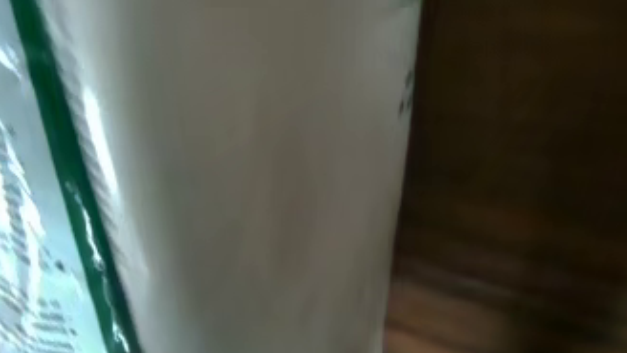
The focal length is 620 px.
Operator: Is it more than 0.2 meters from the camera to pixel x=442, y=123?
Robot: No
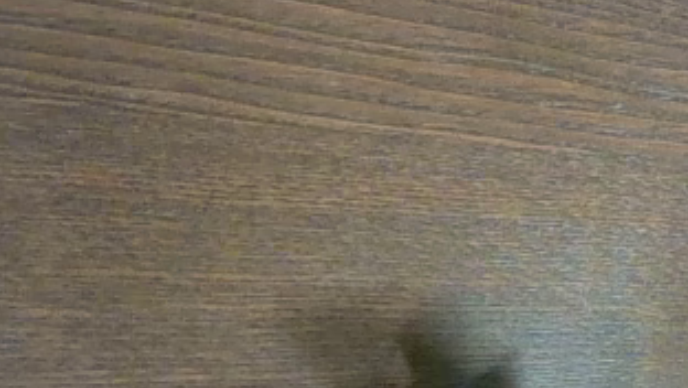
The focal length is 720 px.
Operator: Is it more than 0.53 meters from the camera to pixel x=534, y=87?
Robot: No
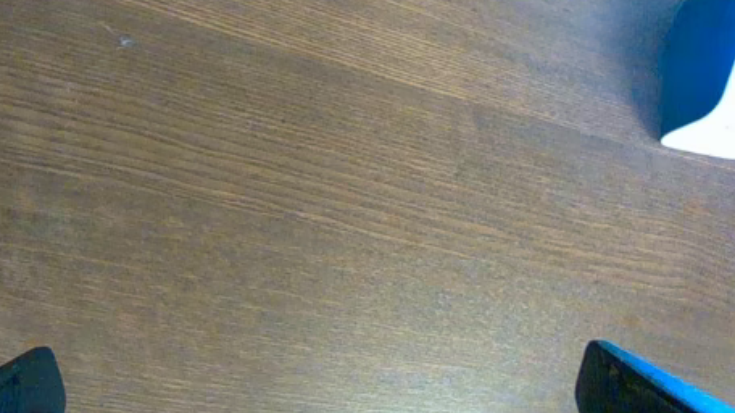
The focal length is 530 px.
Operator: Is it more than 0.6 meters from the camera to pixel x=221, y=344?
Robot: No
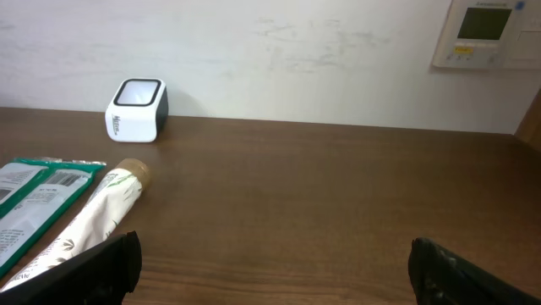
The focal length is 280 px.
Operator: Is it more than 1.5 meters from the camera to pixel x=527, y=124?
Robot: No
